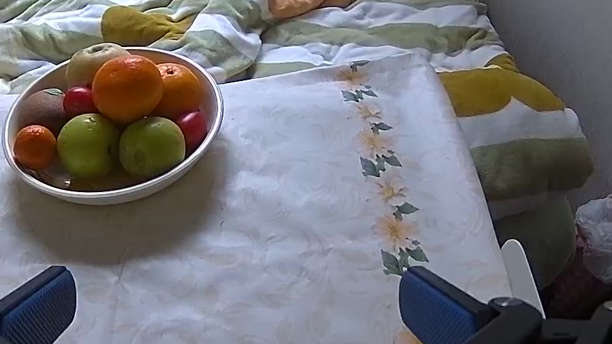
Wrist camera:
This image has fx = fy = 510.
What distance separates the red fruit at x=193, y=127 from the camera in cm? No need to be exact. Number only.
43

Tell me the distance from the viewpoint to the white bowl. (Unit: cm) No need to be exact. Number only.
41

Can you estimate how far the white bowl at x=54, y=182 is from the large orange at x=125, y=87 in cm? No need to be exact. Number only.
10

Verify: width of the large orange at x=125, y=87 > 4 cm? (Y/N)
Y

